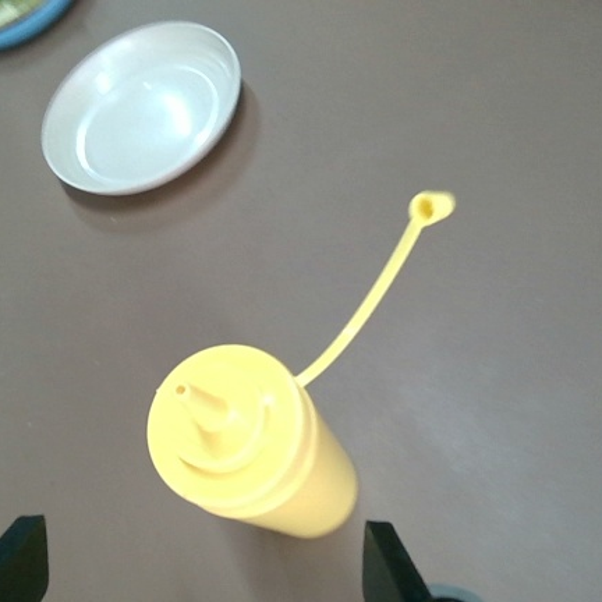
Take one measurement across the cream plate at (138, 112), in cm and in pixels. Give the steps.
Actual size: about 19.8 cm
Opposite edges: (52, 169), (231, 49)
Size in the image = sqrt((231 - 52)^2 + (169 - 49)^2) = 216 px
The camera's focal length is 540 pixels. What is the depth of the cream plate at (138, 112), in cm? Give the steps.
Distance = focal length * actual size / size in the image = 540 * 19.8 / 216 = 49.5 cm
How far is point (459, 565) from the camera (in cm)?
30.0
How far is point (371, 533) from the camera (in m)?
0.138
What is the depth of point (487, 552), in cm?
29.8
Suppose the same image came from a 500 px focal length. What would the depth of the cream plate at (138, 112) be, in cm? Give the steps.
Distance = focal length * actual size / size in the image = 500 * 19.8 / 216 = 45.8 cm
